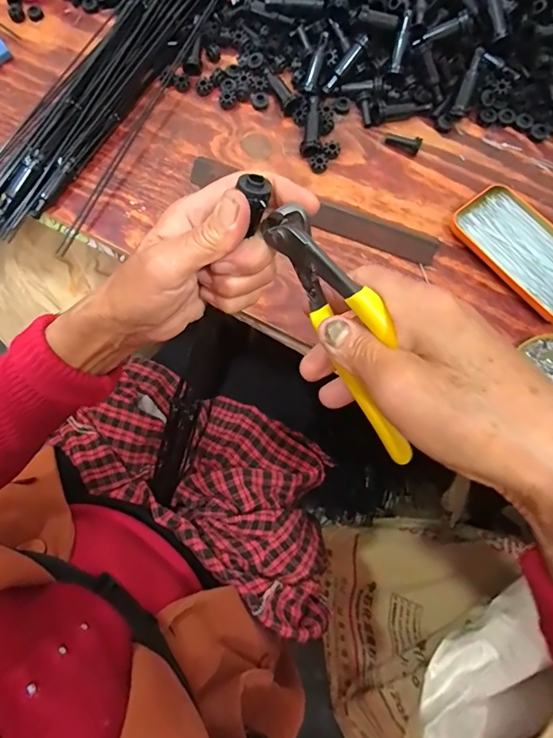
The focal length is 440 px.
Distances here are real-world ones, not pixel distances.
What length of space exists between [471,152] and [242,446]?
1.404 feet

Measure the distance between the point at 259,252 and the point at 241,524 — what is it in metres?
0.353

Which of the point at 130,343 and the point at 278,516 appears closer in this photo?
the point at 130,343

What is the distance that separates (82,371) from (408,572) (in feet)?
2.828

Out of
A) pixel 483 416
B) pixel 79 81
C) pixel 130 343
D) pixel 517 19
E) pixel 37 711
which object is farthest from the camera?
pixel 517 19

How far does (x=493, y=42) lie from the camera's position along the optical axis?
0.468 m

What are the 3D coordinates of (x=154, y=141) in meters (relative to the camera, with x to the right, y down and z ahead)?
(-0.141, -0.263, 0.461)

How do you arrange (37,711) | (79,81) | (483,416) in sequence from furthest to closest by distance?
1. (79,81)
2. (37,711)
3. (483,416)

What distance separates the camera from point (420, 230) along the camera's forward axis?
0.468 metres

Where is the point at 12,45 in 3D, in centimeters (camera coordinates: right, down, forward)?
(-32.9, -40.2, 46.3)

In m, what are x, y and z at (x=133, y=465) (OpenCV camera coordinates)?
(-0.174, 0.111, 0.526)

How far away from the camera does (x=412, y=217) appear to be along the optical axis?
46.8 centimetres

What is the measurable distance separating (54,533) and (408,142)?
1.720 feet

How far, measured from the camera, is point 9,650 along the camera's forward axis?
0.215 m

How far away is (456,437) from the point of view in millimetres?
177

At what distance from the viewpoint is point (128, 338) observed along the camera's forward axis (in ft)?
0.913

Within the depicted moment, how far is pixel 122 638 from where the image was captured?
11.52 inches

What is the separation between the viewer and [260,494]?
0.529m

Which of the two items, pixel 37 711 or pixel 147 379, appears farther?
pixel 147 379

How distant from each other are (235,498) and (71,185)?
0.392 m

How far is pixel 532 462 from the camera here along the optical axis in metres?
0.167

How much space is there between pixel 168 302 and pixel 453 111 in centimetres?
42.4

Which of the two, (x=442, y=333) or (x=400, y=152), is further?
(x=400, y=152)
